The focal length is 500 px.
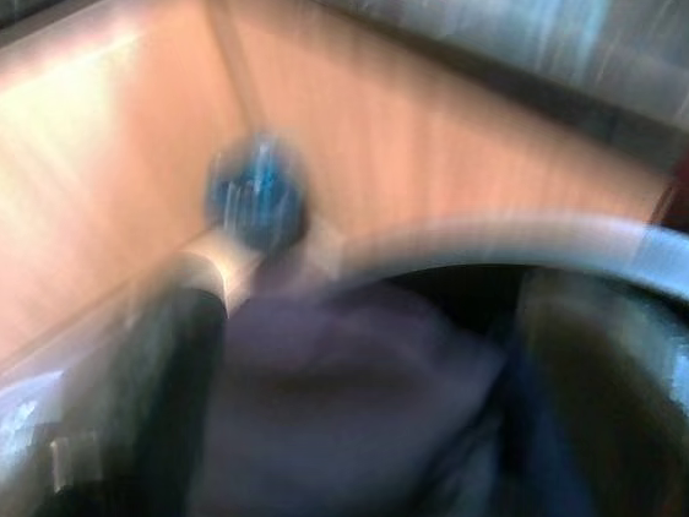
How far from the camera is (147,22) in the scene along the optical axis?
0.849m

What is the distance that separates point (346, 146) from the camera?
0.894 metres

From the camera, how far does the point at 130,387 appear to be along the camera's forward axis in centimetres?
7.0

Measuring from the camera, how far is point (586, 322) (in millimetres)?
82

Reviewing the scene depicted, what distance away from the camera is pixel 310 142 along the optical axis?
95.5cm

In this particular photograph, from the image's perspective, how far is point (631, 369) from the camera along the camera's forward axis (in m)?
0.073

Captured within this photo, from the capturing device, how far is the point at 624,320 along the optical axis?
7.7 centimetres

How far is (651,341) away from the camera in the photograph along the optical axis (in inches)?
2.85
